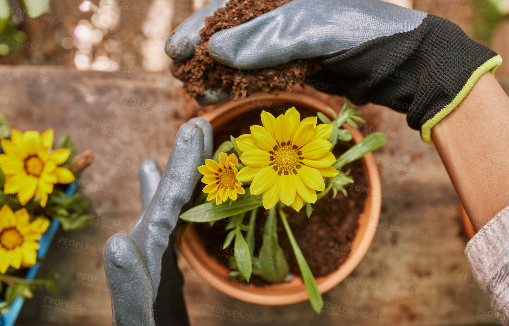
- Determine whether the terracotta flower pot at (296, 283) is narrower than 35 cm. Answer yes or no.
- Yes
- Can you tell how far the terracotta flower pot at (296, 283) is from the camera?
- 31.0 cm
